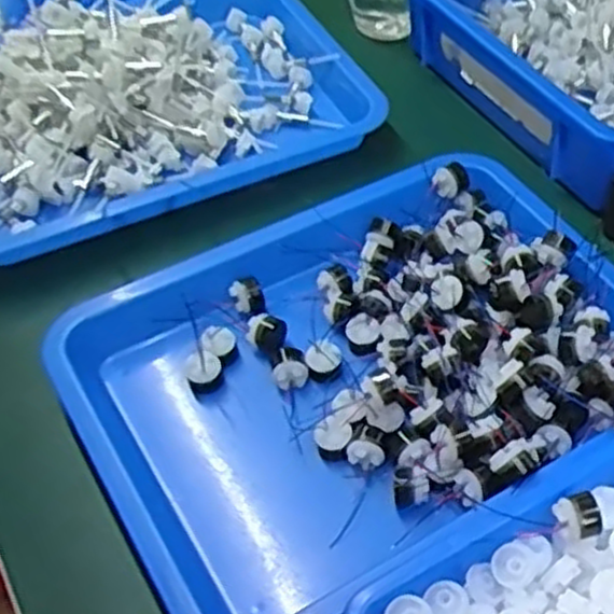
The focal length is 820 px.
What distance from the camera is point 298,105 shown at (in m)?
0.703

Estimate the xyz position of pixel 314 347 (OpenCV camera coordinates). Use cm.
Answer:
(0.5, 2.6, 51.0)

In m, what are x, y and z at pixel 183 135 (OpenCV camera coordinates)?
(-0.092, -0.130, 0.683)

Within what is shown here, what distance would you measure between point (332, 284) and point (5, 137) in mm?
277

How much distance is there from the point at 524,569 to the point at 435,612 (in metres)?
0.047

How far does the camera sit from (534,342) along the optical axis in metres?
0.466

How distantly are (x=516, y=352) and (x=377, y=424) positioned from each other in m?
0.091

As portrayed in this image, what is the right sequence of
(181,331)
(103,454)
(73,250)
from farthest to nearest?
(73,250)
(181,331)
(103,454)

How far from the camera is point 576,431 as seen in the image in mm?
451

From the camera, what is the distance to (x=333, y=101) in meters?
0.731

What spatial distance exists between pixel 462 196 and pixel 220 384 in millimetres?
221

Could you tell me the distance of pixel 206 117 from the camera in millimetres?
694

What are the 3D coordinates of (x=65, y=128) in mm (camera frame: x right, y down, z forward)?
(-174, -127, 663)

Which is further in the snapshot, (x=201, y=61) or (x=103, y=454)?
(x=201, y=61)

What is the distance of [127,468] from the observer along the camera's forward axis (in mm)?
468

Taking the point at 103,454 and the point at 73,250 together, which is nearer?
the point at 103,454

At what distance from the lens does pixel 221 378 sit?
0.521 m

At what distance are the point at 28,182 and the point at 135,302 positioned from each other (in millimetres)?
153

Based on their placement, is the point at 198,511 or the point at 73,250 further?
the point at 73,250

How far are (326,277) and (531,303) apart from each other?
138 millimetres

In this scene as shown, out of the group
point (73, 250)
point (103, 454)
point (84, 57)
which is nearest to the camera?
point (103, 454)

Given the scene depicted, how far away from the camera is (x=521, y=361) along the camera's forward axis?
466mm

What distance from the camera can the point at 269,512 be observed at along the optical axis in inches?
18.03
